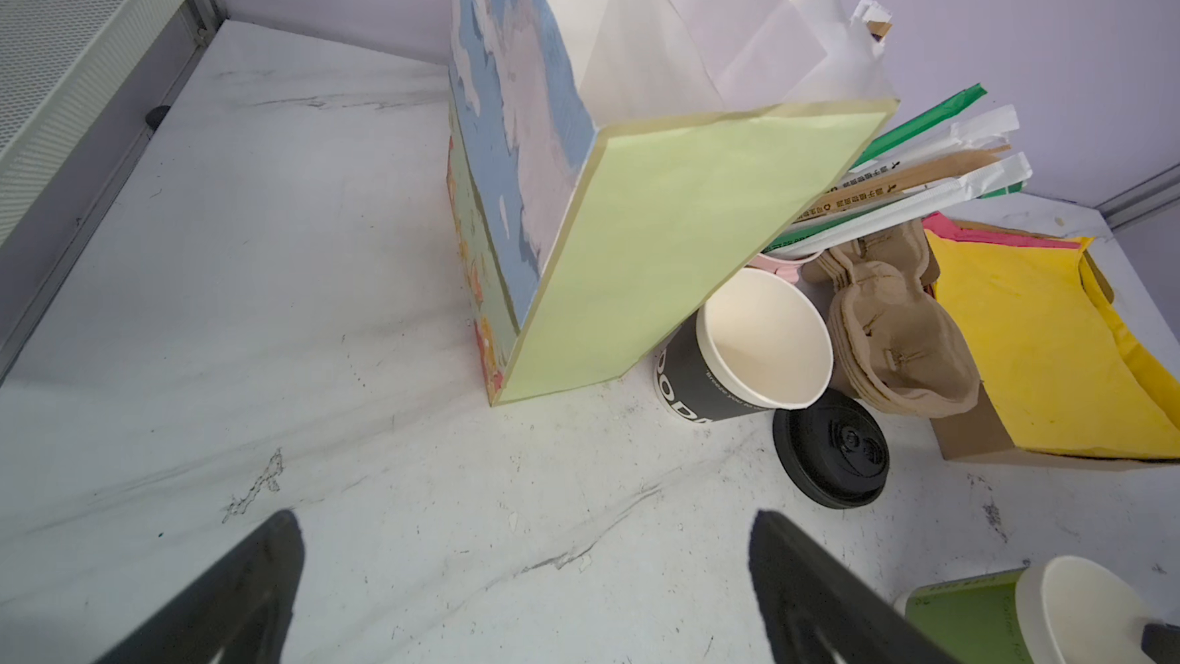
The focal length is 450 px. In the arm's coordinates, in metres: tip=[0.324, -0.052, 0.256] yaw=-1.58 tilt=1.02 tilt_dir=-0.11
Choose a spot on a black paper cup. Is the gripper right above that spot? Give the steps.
Black paper cup: at (744, 360)
Where the gripper would land: (465, 563)
Offset right in the image ~ 0.195 m
Offset up in the image ~ 0.120 m
Image right, in the arm's axes = (cos(yaw), sin(yaw)) = (cos(-1.58), sin(-1.58)) = (-0.009, -1.000)
Image up, in the arm's axes = (-sin(yaw), cos(yaw)) = (1.000, -0.009)
Move = offset right * image right + offset up * image up = 0.195 * (-0.009, -1.000) + 0.120 * (1.000, -0.009) = (0.118, -0.196) m
Target = tip + move = (0.324, -0.052) + (0.118, -0.196) = (0.442, -0.248) m
Distance to move = sqrt(0.118**2 + (-0.196)**2) = 0.229 m
Lined up (within 0.02 m)? 0.229 >= 0.02, so no
